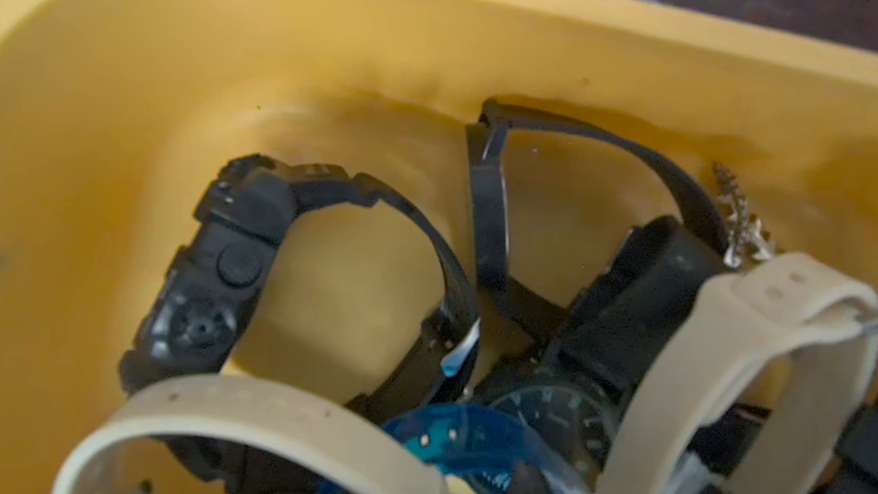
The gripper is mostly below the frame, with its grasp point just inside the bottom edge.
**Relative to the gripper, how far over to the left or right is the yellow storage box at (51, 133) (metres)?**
left by 0.075 metres

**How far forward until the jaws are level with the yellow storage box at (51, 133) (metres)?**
approximately 0.028 metres

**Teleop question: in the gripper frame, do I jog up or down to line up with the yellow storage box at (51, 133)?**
up

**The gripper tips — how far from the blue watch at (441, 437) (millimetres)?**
approximately 15 millimetres

